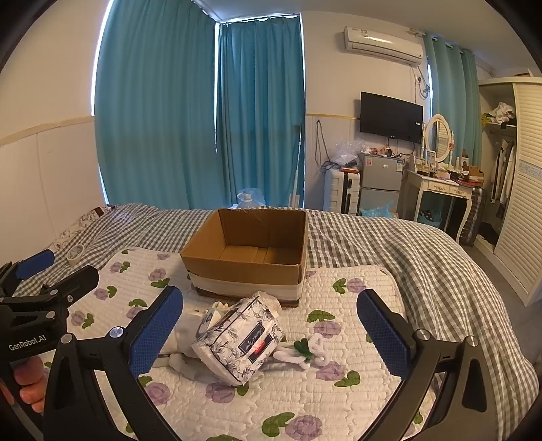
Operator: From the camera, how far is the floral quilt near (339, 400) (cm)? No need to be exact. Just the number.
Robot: 20
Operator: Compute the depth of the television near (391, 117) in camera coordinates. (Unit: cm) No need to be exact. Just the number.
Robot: 163
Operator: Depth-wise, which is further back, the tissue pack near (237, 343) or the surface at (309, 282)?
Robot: surface at (309, 282)
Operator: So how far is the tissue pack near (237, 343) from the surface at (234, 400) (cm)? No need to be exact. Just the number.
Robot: 9
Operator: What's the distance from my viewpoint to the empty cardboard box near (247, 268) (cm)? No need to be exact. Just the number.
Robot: 33
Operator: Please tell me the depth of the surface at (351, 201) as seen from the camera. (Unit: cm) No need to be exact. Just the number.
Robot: 175
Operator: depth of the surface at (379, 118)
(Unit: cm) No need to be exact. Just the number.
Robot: 167
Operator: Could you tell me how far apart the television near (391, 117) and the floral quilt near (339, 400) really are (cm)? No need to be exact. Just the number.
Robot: 226
